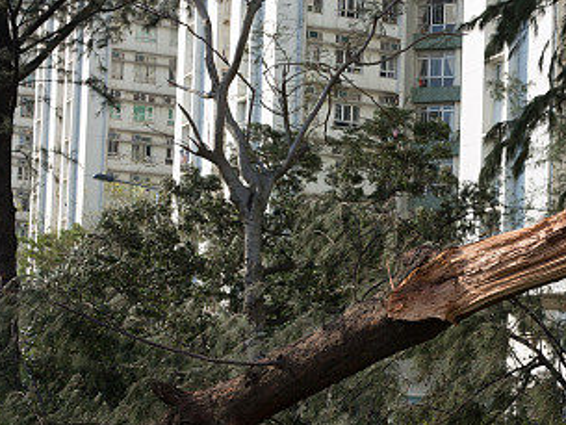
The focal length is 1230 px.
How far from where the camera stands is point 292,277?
677 inches

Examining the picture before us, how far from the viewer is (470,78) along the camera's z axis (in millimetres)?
32174

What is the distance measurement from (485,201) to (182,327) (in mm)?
14451

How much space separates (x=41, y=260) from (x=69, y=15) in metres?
24.9

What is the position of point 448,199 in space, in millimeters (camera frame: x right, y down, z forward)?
(3100, -253, 23069)

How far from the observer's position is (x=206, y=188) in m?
22.6

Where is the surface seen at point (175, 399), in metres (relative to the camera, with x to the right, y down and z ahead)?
(-0.54, 0.95, 6.30)

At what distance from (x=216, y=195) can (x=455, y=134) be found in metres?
18.7

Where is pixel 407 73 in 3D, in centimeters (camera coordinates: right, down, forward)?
(473, -526, 4701)

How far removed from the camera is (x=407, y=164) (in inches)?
865

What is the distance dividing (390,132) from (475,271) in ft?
56.0

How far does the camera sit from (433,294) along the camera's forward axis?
5433mm

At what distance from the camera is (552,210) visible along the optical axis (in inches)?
590

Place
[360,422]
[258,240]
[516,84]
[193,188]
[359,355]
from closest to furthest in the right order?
1. [359,355]
2. [360,422]
3. [258,240]
4. [516,84]
5. [193,188]

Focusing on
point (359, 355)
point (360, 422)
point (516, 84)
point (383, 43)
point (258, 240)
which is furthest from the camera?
point (383, 43)

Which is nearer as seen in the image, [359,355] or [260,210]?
[359,355]

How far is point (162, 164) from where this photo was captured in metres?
70.2

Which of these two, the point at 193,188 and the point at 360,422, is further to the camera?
the point at 193,188

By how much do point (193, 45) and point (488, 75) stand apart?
72.1ft

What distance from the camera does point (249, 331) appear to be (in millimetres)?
8021

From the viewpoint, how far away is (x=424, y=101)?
4386 centimetres

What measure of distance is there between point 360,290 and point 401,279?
246 centimetres
